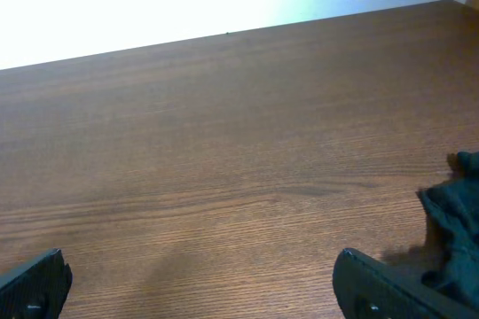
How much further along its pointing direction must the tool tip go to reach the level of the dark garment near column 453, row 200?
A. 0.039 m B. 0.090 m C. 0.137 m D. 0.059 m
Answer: C
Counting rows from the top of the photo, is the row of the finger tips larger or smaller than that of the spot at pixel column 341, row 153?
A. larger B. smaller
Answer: A
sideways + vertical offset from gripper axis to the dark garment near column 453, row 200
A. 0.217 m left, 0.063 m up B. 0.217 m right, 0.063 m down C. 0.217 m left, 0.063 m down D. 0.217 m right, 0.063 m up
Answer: B
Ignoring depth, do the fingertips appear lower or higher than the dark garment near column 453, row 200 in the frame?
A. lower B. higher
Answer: A
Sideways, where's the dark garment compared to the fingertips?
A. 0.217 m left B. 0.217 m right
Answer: B
